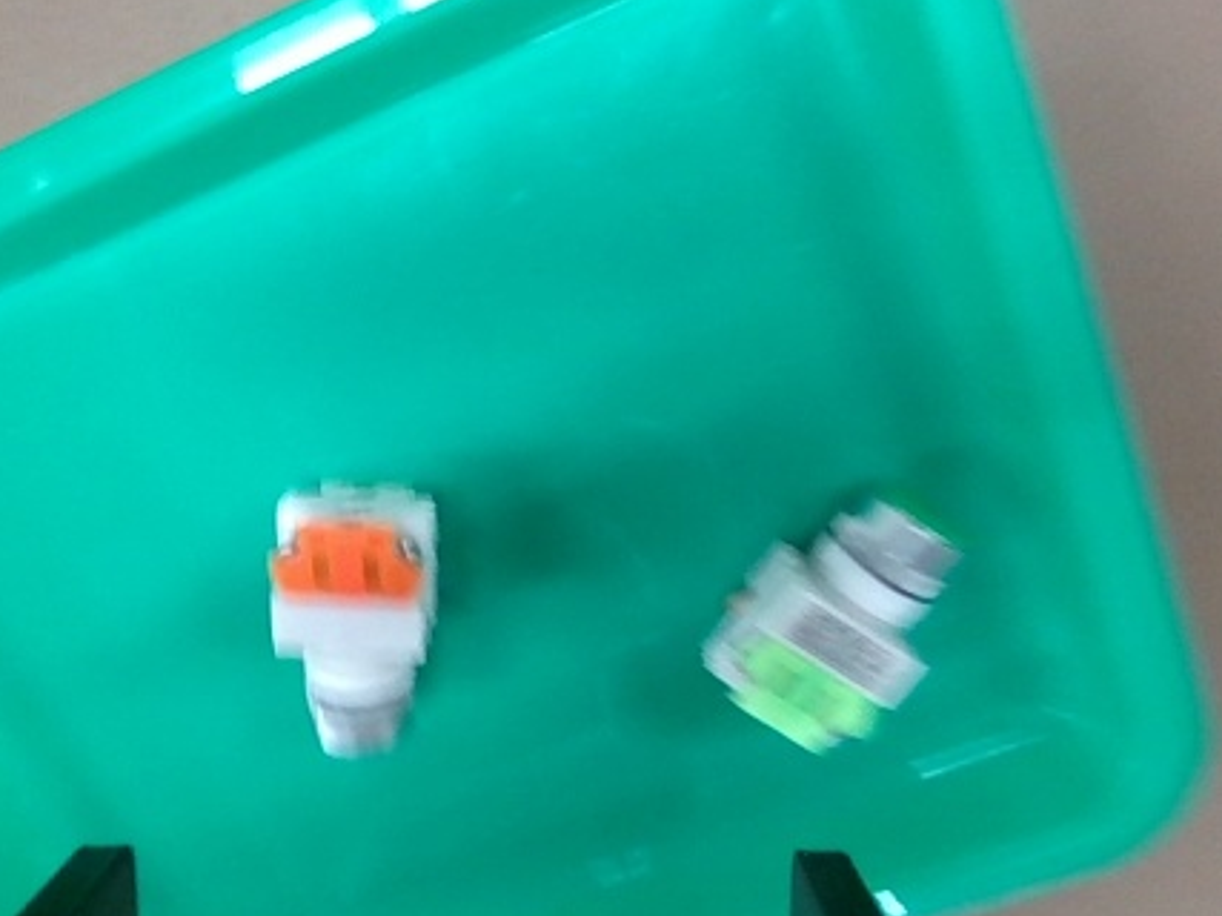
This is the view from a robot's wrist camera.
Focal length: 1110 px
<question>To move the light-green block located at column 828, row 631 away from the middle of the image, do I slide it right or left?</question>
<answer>Right</answer>
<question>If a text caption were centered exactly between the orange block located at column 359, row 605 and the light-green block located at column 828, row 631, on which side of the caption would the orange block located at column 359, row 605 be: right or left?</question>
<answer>Left</answer>
